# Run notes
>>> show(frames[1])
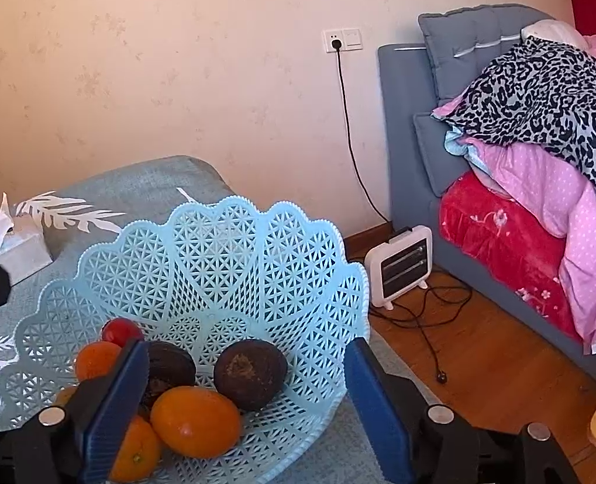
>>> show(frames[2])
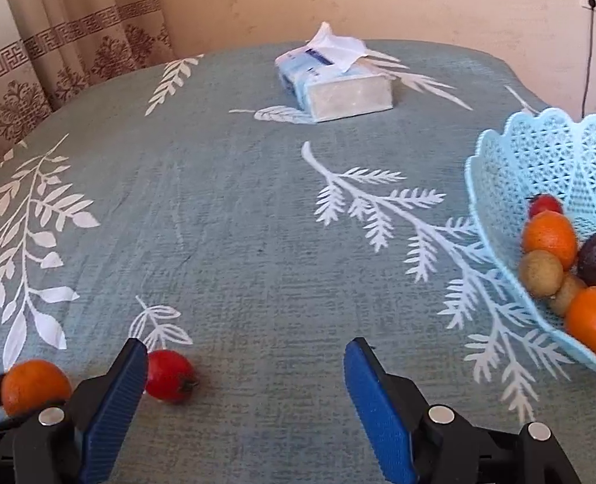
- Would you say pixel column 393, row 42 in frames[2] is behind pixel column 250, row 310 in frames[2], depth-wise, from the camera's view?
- Yes
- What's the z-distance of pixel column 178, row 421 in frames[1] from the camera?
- Around 13.9 cm
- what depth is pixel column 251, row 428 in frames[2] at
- Around 14.5 cm
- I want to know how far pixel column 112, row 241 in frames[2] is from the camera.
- Around 25.1 cm
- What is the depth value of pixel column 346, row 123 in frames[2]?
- Around 33.5 cm
